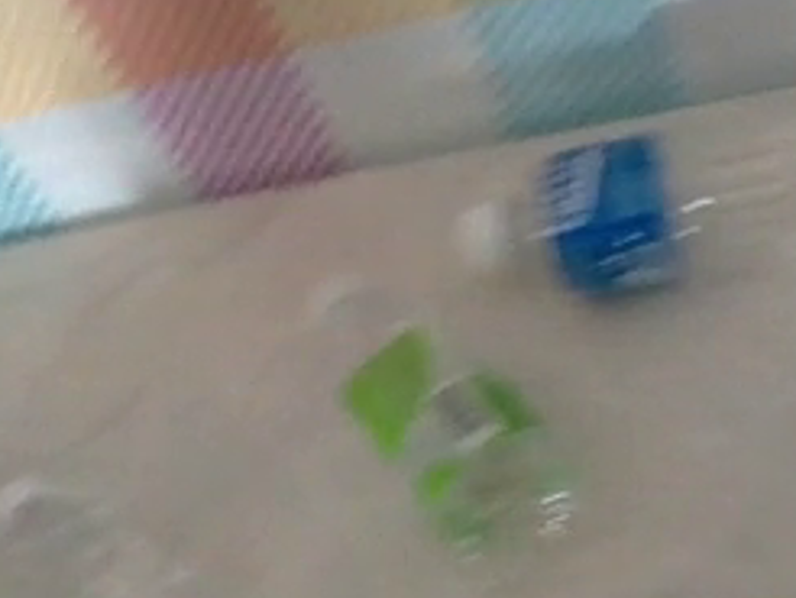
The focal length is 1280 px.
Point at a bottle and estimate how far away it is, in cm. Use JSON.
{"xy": [431, 412], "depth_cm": 50.3}
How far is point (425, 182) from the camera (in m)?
0.647
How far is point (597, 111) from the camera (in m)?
0.637
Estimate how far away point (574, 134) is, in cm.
63.3
